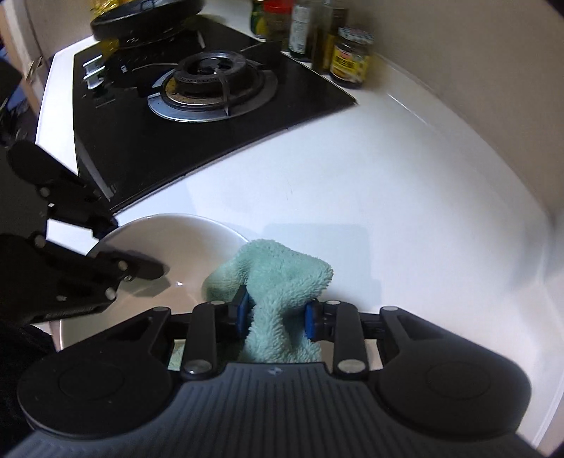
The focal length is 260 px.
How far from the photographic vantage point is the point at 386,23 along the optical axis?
335mm

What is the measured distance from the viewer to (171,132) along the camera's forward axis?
32.7 cm

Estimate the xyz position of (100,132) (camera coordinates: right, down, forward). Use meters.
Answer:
(-0.274, -0.147, 0.328)

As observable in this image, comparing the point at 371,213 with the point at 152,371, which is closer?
the point at 152,371

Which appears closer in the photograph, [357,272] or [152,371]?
[152,371]

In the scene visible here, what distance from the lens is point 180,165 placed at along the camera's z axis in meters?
0.30

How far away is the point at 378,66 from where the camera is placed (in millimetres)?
401

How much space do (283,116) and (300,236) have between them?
187 millimetres

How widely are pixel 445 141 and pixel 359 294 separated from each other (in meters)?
0.32

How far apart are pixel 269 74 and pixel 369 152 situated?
0.22 m

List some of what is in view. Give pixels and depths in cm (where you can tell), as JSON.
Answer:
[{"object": "burner", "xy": [211, 84], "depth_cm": 33.1}, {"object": "dark pan", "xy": [148, 17], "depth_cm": 38.8}, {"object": "cloth", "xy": [282, 271]}]

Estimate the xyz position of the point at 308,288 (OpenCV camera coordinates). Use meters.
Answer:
(0.015, 0.027, 0.115)

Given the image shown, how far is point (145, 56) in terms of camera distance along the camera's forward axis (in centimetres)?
45.2

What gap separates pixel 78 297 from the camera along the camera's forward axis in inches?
4.75

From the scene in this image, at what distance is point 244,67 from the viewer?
34.2 centimetres

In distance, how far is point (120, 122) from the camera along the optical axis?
0.34m

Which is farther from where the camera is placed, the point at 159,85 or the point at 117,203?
the point at 159,85

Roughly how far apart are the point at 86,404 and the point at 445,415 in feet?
0.23
